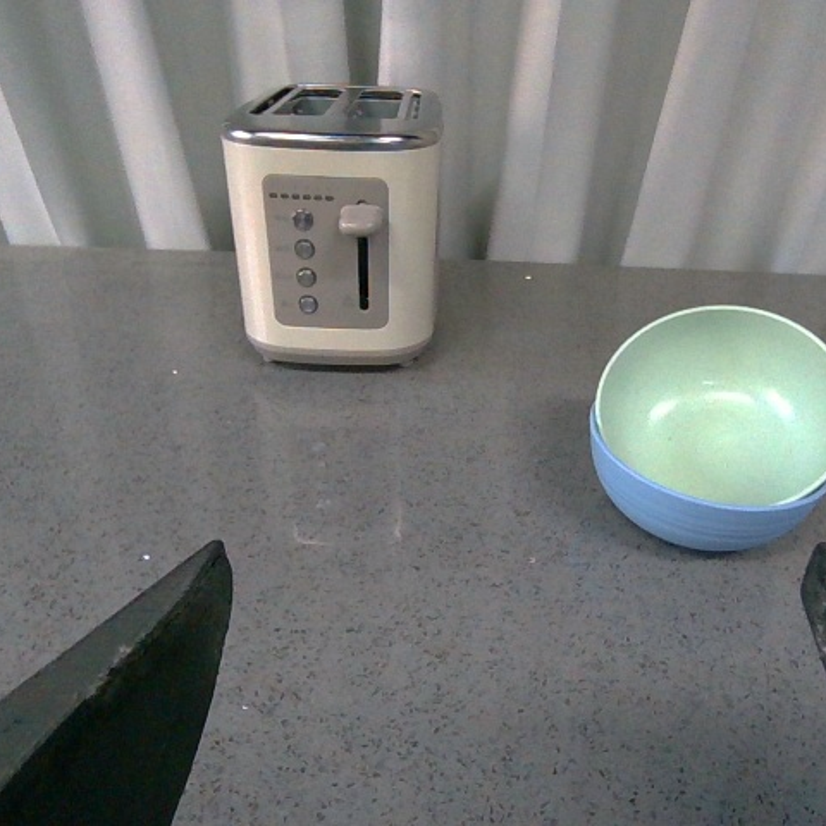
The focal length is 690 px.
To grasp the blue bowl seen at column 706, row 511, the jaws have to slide right.
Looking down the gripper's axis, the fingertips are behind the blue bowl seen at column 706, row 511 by 19 centimeters.
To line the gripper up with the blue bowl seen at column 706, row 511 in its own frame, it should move 12 centimeters to the right and 14 centimeters down.
